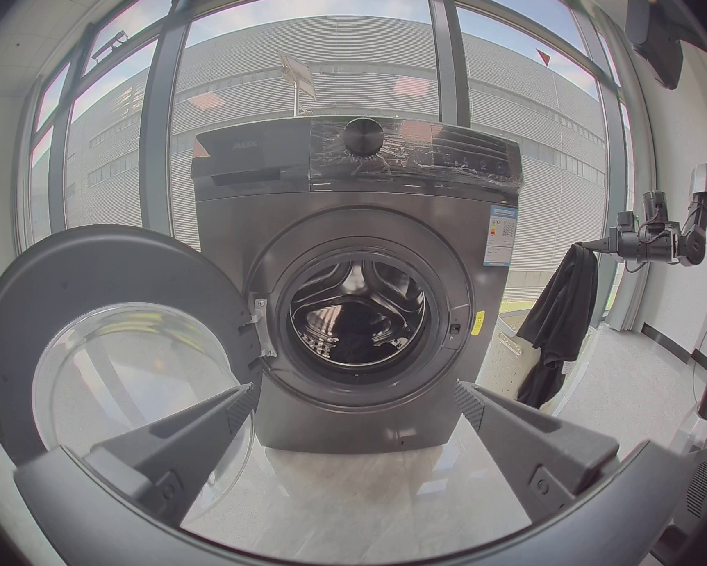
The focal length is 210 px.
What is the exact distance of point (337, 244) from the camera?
343mm

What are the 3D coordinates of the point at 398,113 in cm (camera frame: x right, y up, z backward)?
(20.8, 76.5, -79.0)

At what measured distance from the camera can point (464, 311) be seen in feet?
1.277

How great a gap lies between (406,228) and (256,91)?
1055 millimetres

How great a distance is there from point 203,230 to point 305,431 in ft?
1.767

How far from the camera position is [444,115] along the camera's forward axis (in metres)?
0.751

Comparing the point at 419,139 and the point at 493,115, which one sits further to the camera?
the point at 493,115

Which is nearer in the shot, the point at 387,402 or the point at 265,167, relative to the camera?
the point at 265,167

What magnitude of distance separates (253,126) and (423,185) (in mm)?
286

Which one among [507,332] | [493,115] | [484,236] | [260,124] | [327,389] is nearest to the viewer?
[260,124]

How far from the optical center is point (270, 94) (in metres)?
0.756

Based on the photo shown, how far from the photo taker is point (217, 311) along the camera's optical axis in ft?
0.907

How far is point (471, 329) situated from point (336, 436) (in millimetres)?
442

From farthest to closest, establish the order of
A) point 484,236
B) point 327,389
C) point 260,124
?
point 327,389
point 484,236
point 260,124

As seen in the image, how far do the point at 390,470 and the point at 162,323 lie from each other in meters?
0.675

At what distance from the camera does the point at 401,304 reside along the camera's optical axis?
69.7cm

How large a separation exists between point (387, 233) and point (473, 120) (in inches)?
37.79

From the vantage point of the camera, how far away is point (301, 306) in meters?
0.689

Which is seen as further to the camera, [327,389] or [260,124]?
[327,389]

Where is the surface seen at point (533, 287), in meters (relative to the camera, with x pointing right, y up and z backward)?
(1.146, -0.031, -1.109)

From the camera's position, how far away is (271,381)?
430mm

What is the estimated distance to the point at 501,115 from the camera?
0.749 metres

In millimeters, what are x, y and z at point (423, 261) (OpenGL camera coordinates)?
(120, 37, -356)
